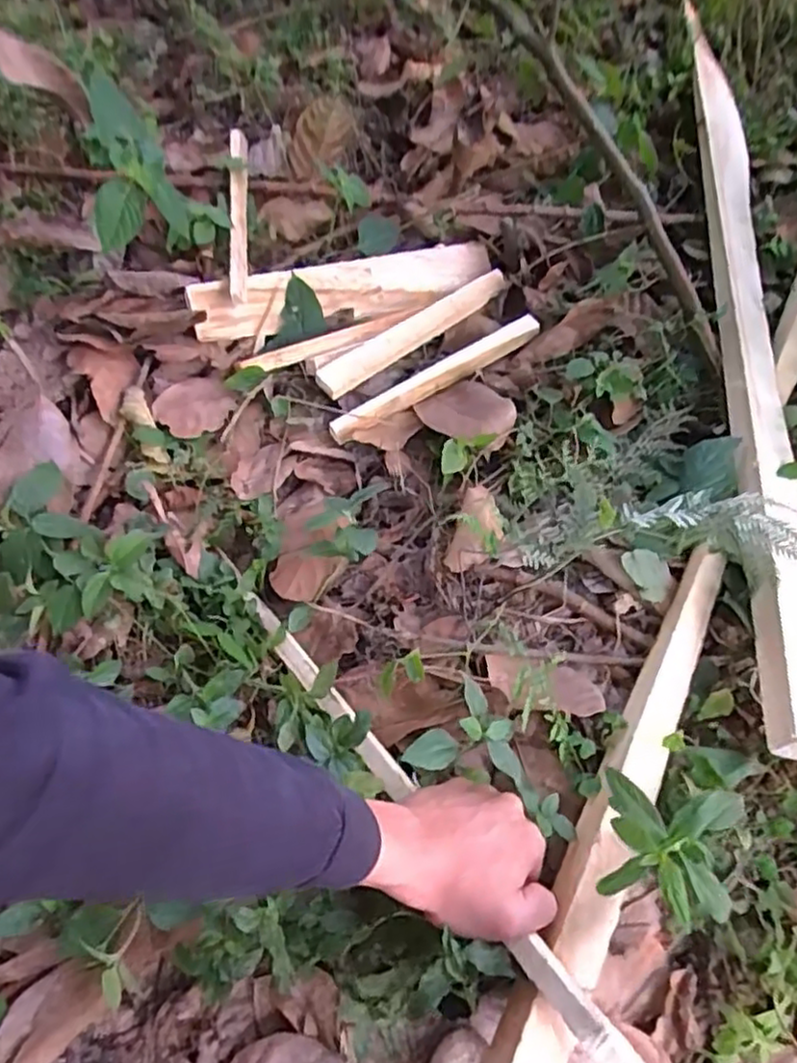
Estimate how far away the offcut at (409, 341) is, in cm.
72.6
